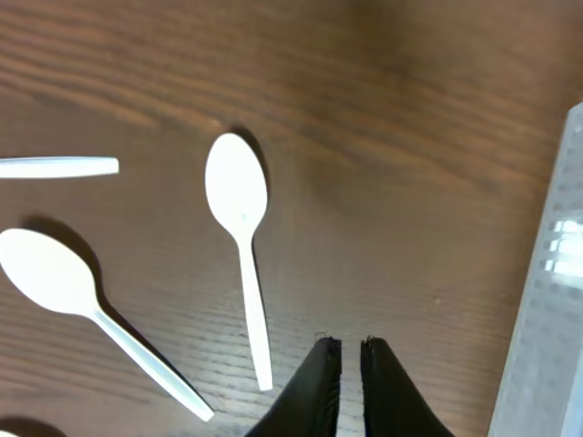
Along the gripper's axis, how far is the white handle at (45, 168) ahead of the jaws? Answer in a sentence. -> In the gripper's forward direction, the gap from the tips to the white handle at (45, 168) measures 165 millimetres.
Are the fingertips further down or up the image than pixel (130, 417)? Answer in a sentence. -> The fingertips are further up in the image.
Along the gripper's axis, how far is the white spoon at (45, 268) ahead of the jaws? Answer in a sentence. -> In the gripper's forward direction, the gap from the tips to the white spoon at (45, 268) measures 131 millimetres.
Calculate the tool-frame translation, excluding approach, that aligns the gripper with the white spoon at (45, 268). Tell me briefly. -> You'd move 185 millimetres left and 61 millimetres down.
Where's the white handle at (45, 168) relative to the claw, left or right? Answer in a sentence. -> For alignment with the white handle at (45, 168), the direction of travel is left.
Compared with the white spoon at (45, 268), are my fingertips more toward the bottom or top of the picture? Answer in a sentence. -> The fingertips are nearer the bottom of the picture than the white spoon at (45, 268).
